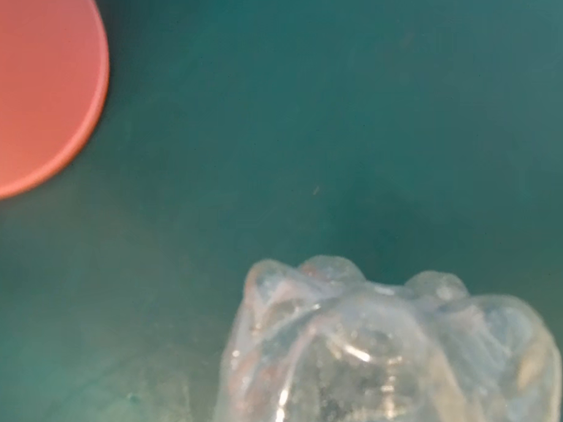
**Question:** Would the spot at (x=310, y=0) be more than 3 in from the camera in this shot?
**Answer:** yes

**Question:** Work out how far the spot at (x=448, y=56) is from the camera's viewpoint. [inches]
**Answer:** 6.7

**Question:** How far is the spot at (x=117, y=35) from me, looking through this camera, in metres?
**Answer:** 0.180

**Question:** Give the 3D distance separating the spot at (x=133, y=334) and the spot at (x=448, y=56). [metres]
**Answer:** 0.157

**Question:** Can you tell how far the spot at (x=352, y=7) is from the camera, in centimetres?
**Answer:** 17.7

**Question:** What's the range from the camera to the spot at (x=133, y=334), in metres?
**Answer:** 0.155

